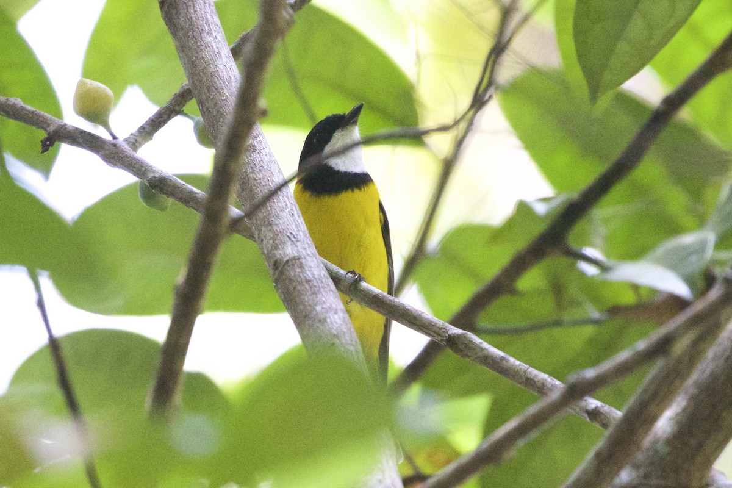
length the small round fruit near (94, 102) please
Round it. Tell me briefly.
Answer: 0.03 metres.
need width of the green leaf near (154, 261)
Round it. Tell me briefly.
Answer: 0.07 metres
How wide is the small round fruit near (94, 102), so I know how far to open the claw? Round it. Tell me briefly.
Answer: 0.02 metres wide.
what depth is the small round fruit near (94, 102) at
Round it. Answer in a sentence.
Answer: It's roughly 0.55 metres from the lens.
